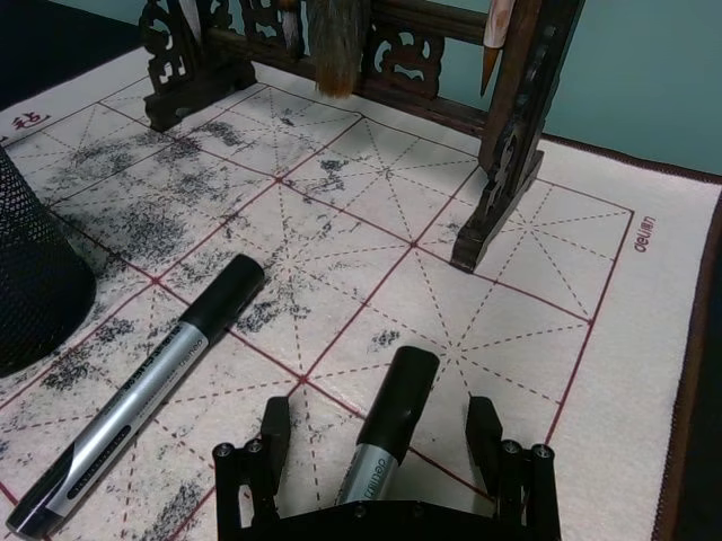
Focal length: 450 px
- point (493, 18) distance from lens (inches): 7.3
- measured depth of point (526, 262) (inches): 9.5
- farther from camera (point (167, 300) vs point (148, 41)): point (148, 41)
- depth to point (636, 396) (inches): 7.5
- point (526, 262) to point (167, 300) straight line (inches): 7.5
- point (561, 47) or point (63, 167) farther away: point (63, 167)
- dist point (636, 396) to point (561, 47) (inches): 6.0
